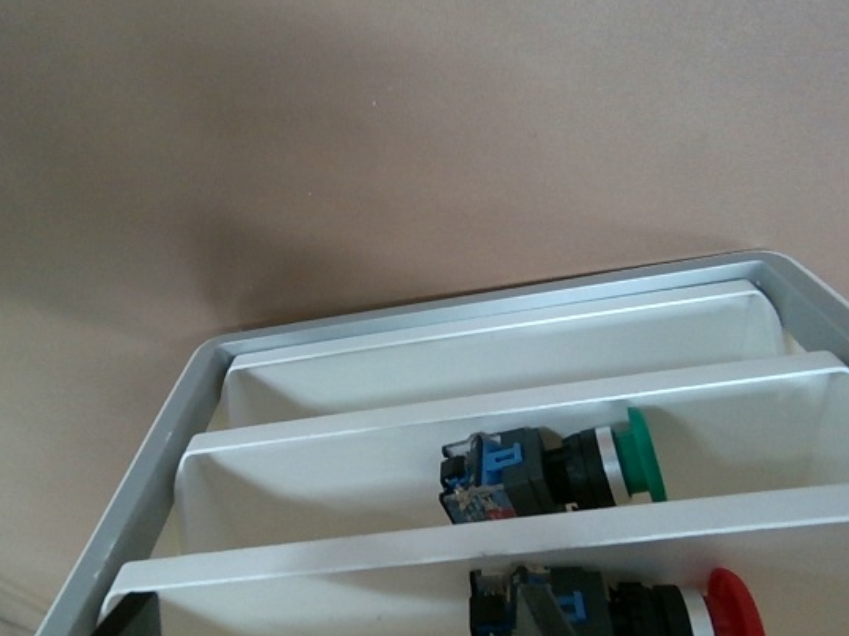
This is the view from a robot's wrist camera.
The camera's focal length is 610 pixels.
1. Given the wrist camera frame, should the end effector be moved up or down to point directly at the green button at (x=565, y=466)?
up
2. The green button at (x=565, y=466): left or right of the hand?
right
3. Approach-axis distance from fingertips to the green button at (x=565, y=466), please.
59 mm
